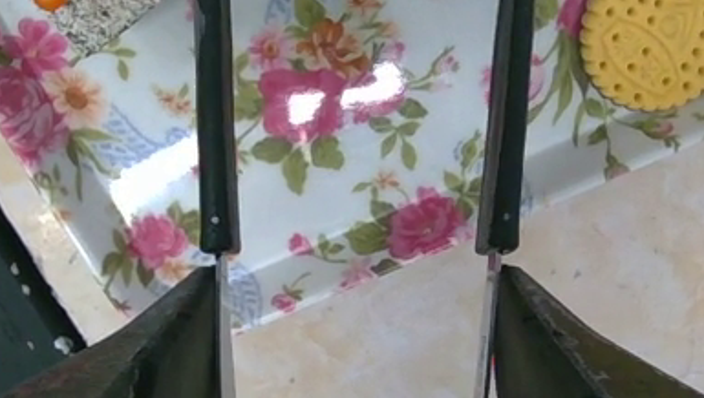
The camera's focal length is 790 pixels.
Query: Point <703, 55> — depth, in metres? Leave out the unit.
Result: 0.227
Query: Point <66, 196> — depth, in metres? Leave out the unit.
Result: 0.218
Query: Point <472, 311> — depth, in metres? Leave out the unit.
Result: 0.268
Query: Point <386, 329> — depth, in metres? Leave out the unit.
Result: 0.266
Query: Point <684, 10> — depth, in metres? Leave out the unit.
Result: 0.221
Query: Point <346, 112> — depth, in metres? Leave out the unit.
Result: 0.230
